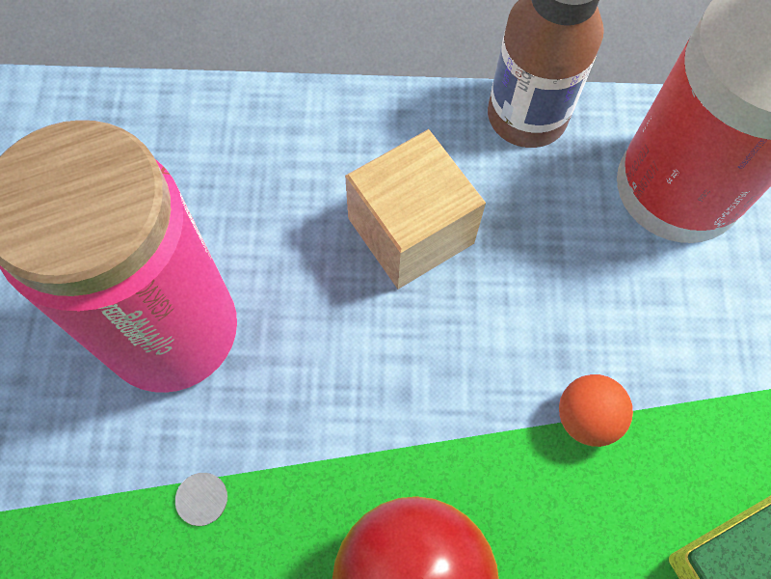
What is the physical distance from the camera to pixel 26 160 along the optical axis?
256 millimetres

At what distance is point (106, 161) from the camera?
0.26 metres

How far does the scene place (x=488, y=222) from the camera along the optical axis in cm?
40.5

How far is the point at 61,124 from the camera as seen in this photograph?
0.859 feet

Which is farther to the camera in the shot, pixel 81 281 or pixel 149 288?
pixel 149 288

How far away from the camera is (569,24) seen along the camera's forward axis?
0.34 m

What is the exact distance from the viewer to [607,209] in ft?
1.34

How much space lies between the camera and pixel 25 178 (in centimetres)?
25.4

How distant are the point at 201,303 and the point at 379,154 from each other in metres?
0.15

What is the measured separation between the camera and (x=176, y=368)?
1.103 feet

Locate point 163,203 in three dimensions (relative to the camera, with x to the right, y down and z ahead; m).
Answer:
(-0.074, -0.029, 0.256)

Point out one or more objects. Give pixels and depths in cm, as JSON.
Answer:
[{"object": "jar", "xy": [113, 254], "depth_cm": 24.4}, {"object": "ball", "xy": [596, 410], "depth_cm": 33.6}]

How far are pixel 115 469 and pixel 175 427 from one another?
3.3 cm

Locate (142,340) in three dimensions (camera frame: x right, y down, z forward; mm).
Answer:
(-94, 19, 295)

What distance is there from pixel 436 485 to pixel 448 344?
0.225ft

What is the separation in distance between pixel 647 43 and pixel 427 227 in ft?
1.37

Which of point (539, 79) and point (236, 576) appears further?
point (539, 79)

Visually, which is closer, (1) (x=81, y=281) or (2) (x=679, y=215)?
(1) (x=81, y=281)
